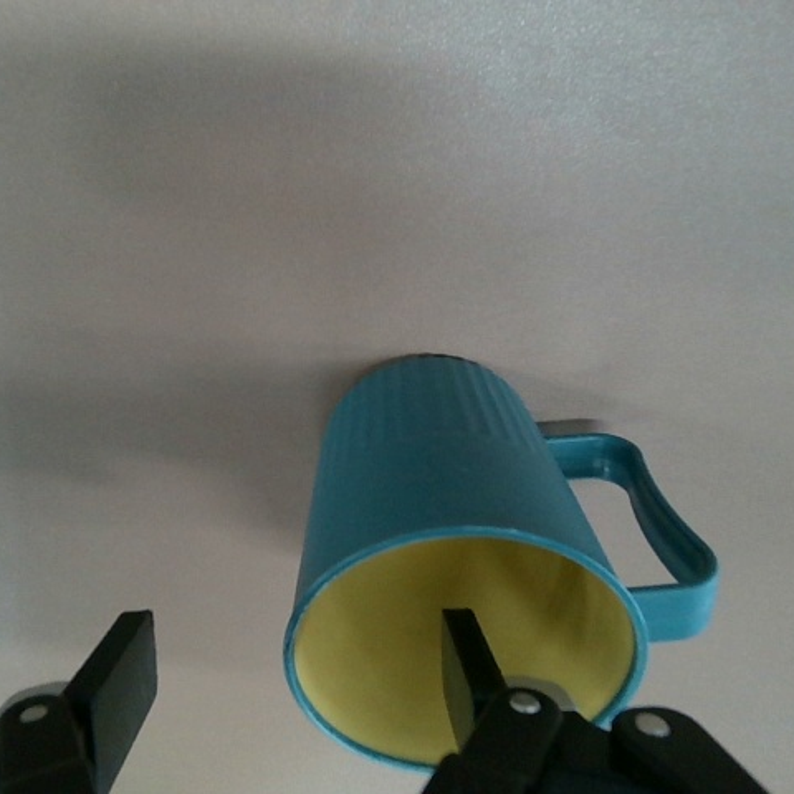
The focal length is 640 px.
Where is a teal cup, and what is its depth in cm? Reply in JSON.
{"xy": [444, 508], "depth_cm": 13.3}
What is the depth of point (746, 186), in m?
0.181
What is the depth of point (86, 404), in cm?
21.9
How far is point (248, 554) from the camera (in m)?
0.247
